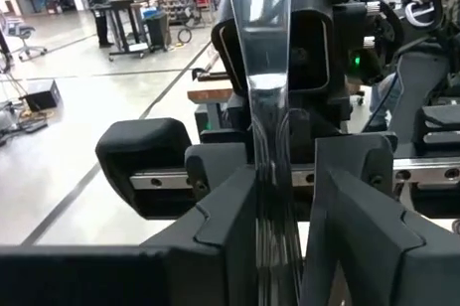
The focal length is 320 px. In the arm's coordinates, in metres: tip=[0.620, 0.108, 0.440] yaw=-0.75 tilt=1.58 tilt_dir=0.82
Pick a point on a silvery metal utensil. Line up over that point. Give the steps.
Silvery metal utensil: at (266, 127)
Where the gripper would land: (298, 186)
Error right in the picture ~ -0.008 m
Error up in the picture ~ 0.003 m
Picture right, in the arm's axes = (cos(yaw), sin(yaw)) = (cos(-0.75), sin(-0.75)) = (0.732, -0.682)
Picture up, in the arm's axes = (-sin(yaw), cos(yaw)) = (0.682, 0.732)
Move = error right * picture right + error up * picture up = -0.008 * (0.732, -0.682) + 0.003 * (0.682, 0.732) = (-0.004, 0.008) m
New position = tip + move = (0.620, 0.108) + (-0.004, 0.008) = (0.616, 0.116) m
Distance to move = sqrt((-0.004)**2 + 0.008**2) = 0.009 m
Lined up to begin with (within 0.02 m)? 0.009 < 0.02, so yes
